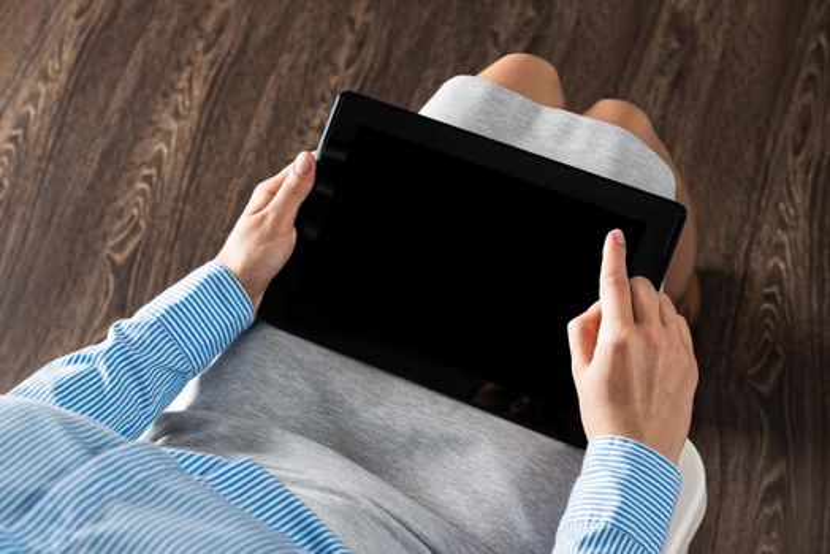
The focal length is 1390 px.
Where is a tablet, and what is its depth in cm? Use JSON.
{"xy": [456, 260], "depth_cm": 98.4}
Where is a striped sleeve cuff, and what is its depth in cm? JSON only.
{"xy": [203, 312], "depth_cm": 97.5}
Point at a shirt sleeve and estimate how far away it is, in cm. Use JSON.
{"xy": [149, 352], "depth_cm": 94.8}
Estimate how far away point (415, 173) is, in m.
0.989
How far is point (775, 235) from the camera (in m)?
1.382
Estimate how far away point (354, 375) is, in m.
1.011
